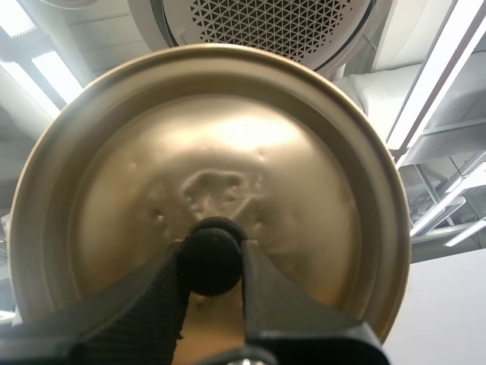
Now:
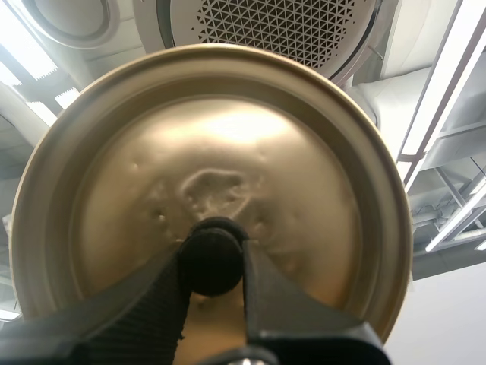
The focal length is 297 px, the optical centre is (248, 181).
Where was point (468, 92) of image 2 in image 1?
[454, 92]
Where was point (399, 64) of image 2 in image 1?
[391, 57]
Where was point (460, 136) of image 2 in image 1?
[443, 135]
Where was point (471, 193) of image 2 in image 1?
[447, 191]
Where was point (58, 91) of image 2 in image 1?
[35, 52]
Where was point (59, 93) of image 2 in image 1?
[37, 54]
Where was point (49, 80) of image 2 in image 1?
[26, 39]
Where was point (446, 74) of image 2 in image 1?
[436, 72]
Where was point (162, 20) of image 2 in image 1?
out of view
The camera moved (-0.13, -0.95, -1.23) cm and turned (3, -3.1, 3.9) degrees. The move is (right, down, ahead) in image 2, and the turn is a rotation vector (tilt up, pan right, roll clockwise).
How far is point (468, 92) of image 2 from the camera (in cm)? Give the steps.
In image 1: (454, 92)
Lens distortion: small
With the camera's turn undone = (454, 92) rotated by (-3, 3.1, -3.9) degrees = (469, 91)
Shift in x = 469 - 468 = 1 px, too small to triangulate
Depth by eye ≈ 219.8 cm
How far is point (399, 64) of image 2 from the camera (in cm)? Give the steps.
In image 1: (391, 57)
Lens distortion: small
With the camera's turn undone = (391, 57) rotated by (-3, 3.1, -3.9) degrees = (400, 62)
Shift in y = 62 - 64 = -2 px, too small to triangulate
Depth by eye ≈ 213.1 cm
